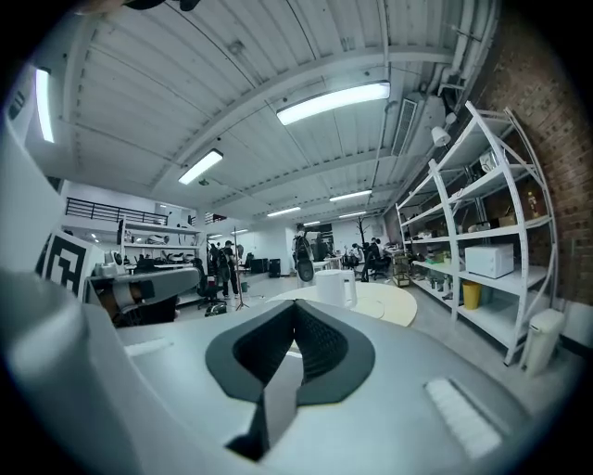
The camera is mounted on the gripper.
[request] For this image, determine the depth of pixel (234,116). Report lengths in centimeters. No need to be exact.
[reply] Maybe 125 cm.
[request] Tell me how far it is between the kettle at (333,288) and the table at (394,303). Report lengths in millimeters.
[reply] The distance is about 392 mm.
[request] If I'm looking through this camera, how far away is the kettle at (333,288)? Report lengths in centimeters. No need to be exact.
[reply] The kettle at (333,288) sits about 59 cm away.
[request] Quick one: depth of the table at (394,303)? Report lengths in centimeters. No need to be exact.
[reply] About 63 cm.
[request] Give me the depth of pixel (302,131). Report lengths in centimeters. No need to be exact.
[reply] The camera is 189 cm from pixel (302,131).
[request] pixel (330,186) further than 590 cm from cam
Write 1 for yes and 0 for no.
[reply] 0
